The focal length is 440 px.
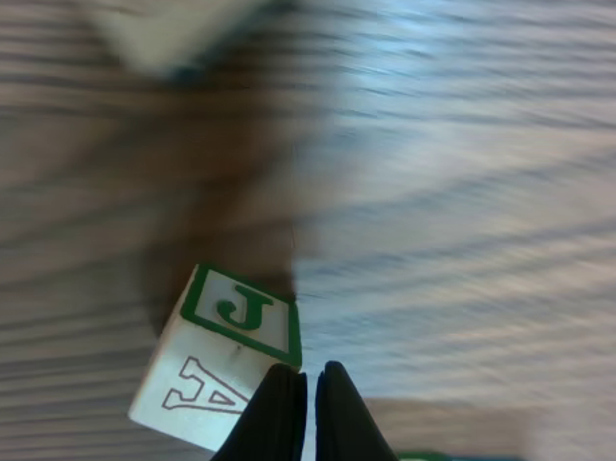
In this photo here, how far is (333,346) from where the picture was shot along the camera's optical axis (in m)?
0.128

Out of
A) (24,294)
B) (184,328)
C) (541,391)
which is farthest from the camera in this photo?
(541,391)

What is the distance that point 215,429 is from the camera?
0.326ft

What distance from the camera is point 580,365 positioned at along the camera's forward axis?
5.31 inches

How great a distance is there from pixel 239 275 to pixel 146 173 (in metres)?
0.036

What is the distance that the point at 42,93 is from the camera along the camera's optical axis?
9.9 centimetres

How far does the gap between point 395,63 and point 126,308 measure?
0.312ft

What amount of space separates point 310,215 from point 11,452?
0.411ft

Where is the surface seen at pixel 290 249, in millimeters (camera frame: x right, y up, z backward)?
(-5, -5, -116)

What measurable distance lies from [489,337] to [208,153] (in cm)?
9.5

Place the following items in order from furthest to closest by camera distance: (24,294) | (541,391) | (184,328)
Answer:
(541,391) > (24,294) > (184,328)

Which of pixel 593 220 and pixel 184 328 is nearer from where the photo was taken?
pixel 184 328

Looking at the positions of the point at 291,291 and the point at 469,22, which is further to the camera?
the point at 291,291

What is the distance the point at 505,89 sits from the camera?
0.105m

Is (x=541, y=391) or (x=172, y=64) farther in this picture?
(x=541, y=391)

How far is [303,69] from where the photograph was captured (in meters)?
0.101

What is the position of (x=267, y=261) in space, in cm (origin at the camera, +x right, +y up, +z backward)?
(-1.1, -0.8, -11.7)

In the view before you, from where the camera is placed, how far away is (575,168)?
11.3 cm

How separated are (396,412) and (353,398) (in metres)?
0.070

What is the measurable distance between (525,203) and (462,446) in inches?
3.30

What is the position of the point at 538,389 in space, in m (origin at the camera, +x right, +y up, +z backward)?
(0.072, -0.050, -0.137)

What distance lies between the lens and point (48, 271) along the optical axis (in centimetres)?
11.5

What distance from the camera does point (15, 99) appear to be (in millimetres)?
99
